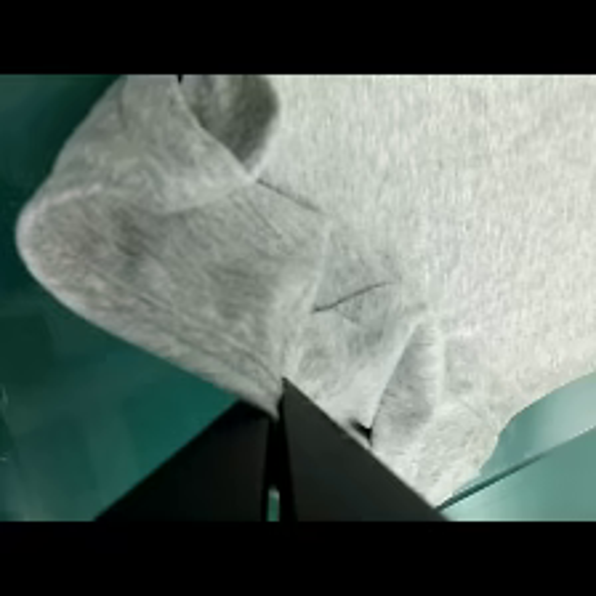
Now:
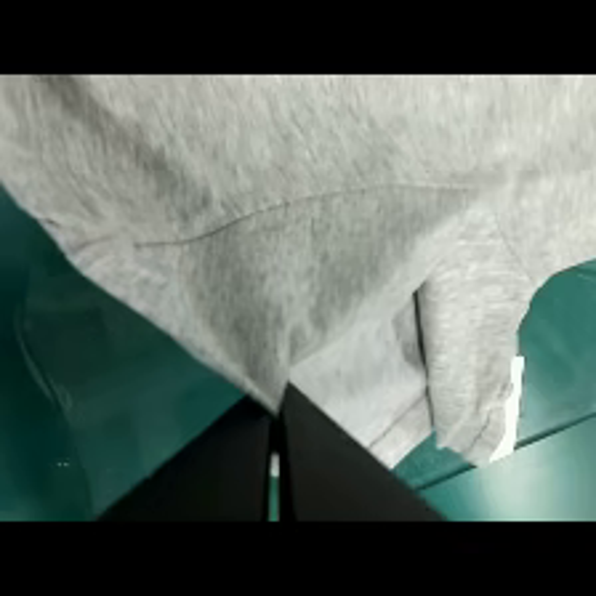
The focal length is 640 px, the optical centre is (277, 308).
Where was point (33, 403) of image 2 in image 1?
out of view
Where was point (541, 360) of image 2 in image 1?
hidden
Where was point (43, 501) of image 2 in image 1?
out of view
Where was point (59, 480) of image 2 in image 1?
out of view
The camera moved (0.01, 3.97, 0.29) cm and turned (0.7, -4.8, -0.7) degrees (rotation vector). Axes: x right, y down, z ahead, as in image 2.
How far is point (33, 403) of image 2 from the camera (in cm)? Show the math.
Match in image 1: out of view, so can't triangulate
Depth by eye ≈ 24.2 cm
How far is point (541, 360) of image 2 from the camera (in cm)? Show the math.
Match in image 1: hidden, so can't triangulate
Depth by eye ≈ 33.3 cm
